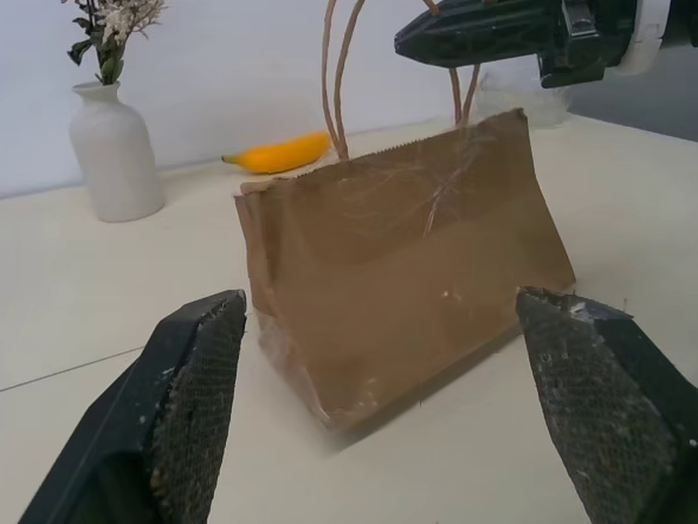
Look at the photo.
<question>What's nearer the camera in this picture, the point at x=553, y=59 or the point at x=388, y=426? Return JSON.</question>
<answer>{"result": "point at x=553, y=59"}</answer>
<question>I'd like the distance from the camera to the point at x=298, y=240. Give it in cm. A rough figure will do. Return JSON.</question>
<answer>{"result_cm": 23}</answer>
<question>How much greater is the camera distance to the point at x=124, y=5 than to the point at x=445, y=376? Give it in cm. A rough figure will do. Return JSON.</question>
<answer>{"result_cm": 12}</answer>
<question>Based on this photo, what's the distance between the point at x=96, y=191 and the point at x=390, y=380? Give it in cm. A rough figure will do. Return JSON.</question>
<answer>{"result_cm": 41}</answer>
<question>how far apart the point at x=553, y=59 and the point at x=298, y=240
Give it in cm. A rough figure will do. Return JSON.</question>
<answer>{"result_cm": 15}</answer>
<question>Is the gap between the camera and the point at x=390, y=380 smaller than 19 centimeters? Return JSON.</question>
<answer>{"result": false}</answer>
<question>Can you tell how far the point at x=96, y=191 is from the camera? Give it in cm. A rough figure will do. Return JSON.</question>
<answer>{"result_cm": 49}</answer>
